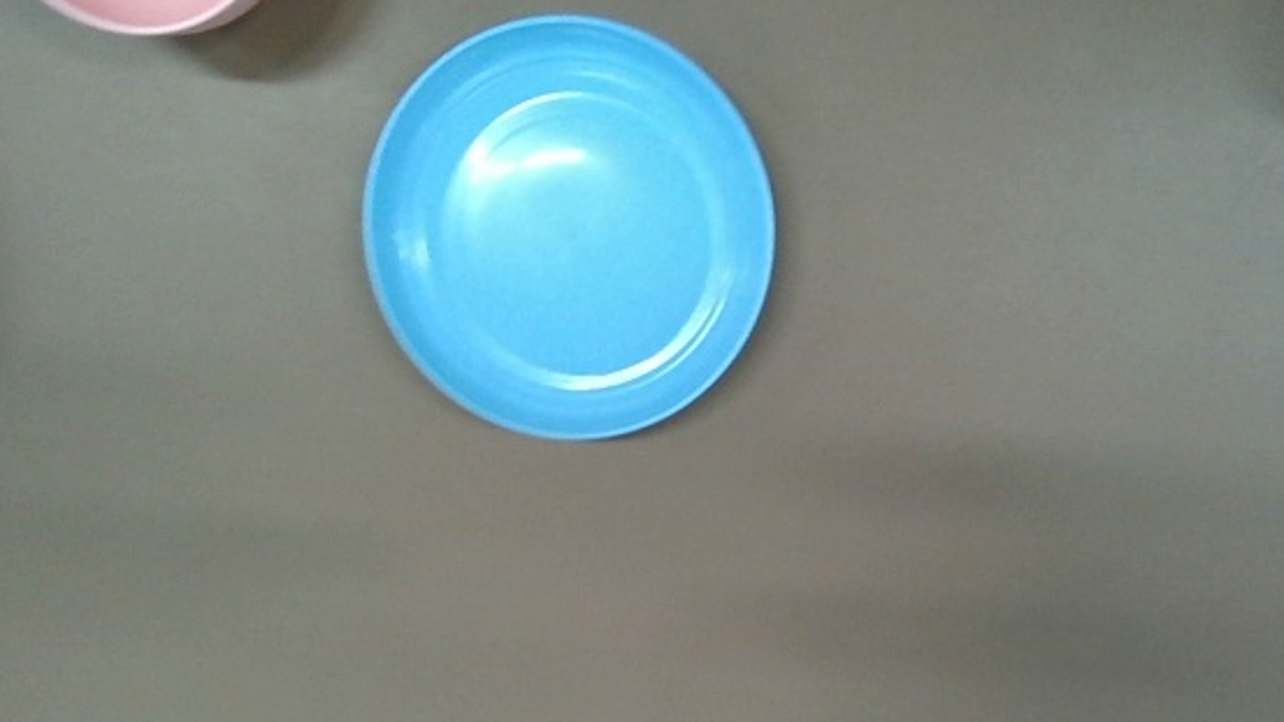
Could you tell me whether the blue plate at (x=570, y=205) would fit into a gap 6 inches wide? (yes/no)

No

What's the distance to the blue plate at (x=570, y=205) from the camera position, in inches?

17.8

